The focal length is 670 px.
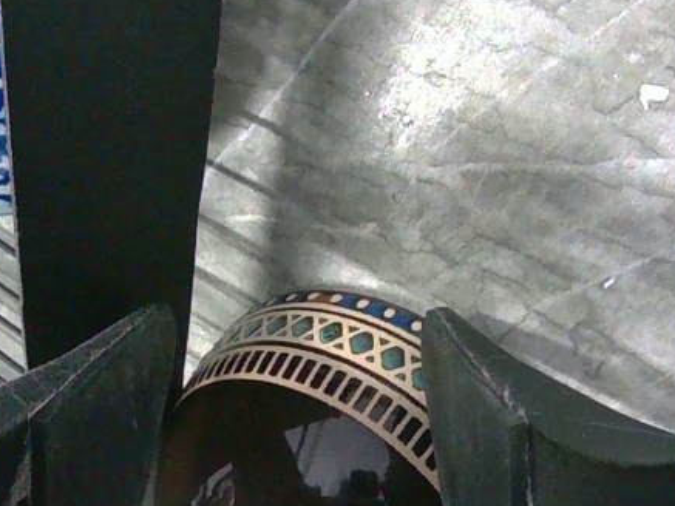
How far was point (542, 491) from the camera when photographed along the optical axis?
6.9cm

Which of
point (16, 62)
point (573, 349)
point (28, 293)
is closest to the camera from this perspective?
point (16, 62)

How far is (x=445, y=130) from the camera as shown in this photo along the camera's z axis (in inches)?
5.50

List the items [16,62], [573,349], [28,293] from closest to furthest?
[16,62] < [28,293] < [573,349]

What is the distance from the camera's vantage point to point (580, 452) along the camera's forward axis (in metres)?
0.065

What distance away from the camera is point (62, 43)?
0.105 m

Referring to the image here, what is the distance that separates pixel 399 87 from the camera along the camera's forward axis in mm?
141

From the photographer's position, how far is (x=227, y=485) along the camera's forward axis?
0.142m

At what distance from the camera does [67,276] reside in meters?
0.128

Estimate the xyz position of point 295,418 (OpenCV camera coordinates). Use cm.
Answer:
(-0.9, 3.5, 14.4)

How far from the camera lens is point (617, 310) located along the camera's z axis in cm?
13.7

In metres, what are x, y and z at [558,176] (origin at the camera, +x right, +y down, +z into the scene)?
(0.043, -0.015, 0.131)

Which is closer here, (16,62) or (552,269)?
(16,62)

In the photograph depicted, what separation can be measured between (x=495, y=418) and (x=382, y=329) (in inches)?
2.83

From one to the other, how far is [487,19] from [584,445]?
0.277 ft

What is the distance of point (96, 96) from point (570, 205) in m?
0.091

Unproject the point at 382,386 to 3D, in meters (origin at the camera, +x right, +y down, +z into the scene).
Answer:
(0.010, 0.029, 0.146)

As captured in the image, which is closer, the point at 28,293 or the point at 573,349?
the point at 28,293

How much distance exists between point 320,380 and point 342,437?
0.045 ft

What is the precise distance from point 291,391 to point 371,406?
1.8 cm

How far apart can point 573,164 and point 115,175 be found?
3.44 inches

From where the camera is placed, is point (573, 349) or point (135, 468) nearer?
point (135, 468)

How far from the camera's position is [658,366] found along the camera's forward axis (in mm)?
138
